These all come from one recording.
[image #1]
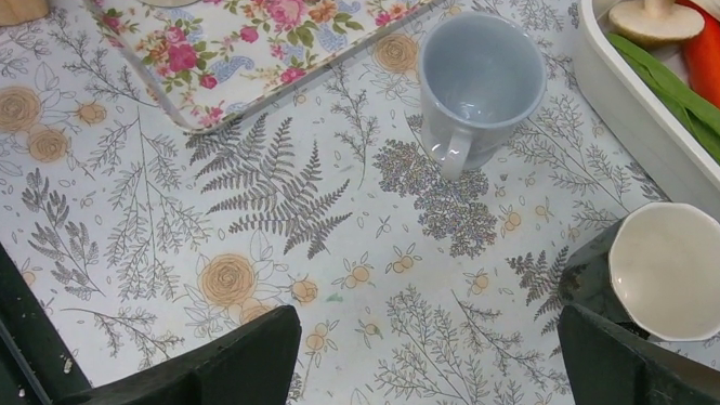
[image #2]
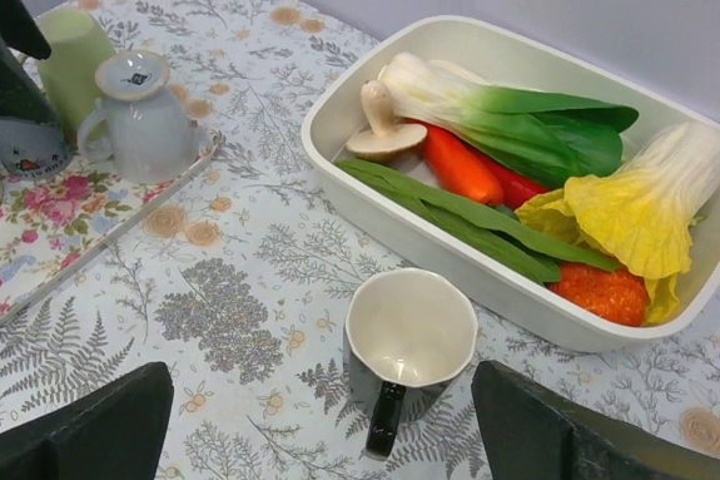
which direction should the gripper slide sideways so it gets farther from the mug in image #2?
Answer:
Right.
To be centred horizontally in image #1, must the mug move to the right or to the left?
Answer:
Left.
